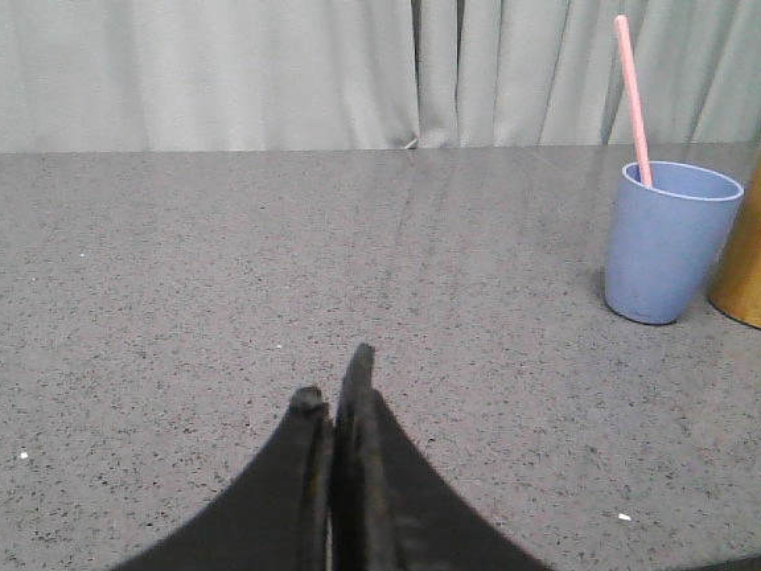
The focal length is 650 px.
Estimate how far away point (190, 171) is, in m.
0.744
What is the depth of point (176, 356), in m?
0.428
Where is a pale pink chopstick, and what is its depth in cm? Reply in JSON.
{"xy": [629, 72], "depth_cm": 46.4}
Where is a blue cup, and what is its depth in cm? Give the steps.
Position in the image: (670, 228)
Endpoints: (651, 323), (686, 164)
Size in pixels = sqrt((686 - 651)^2 + (323 - 164)^2) = 163 px
True size: about 12.0 cm
Depth = focal length * true size / size in pixels = 650 * 12.0 / 163 = 47.9 cm
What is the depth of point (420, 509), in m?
0.078
